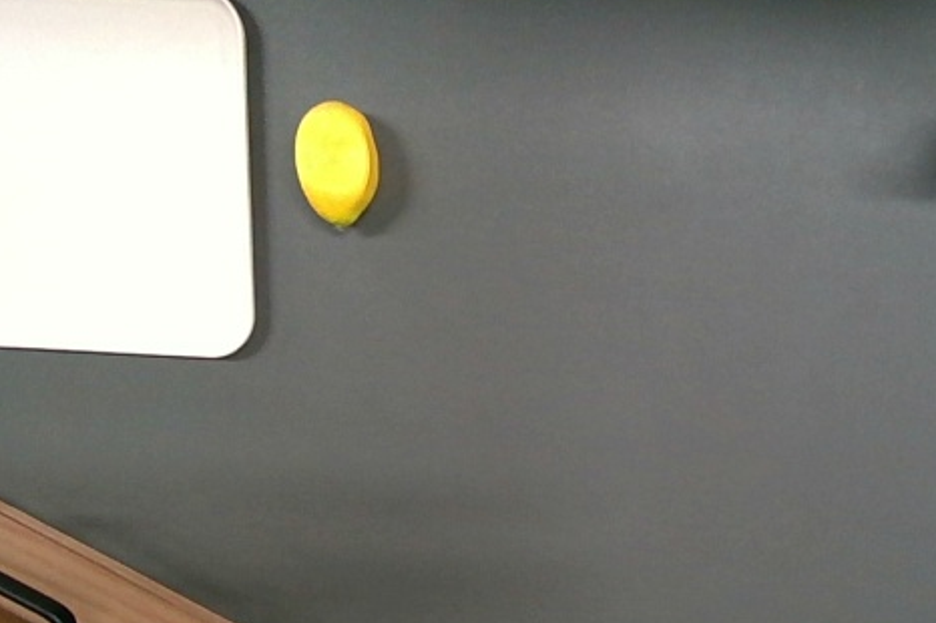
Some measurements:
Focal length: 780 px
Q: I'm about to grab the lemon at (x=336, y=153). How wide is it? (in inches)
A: 2.2
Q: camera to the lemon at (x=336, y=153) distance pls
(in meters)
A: 0.543
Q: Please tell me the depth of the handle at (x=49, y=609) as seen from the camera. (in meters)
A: 0.519
